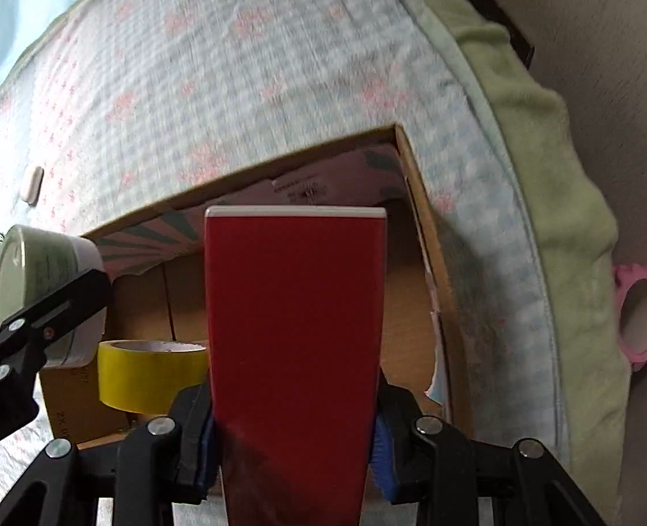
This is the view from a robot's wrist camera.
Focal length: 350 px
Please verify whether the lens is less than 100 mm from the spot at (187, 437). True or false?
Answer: True.
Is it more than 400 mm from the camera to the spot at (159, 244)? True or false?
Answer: False.
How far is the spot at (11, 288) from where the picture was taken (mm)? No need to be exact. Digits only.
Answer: 110
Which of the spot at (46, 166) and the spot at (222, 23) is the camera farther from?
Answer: spot at (46, 166)
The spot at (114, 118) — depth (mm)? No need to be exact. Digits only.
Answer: 337
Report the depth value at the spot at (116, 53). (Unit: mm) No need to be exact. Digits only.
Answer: 353
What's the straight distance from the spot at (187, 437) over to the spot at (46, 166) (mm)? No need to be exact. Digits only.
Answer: 508
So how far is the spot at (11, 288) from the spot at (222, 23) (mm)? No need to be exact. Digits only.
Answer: 333
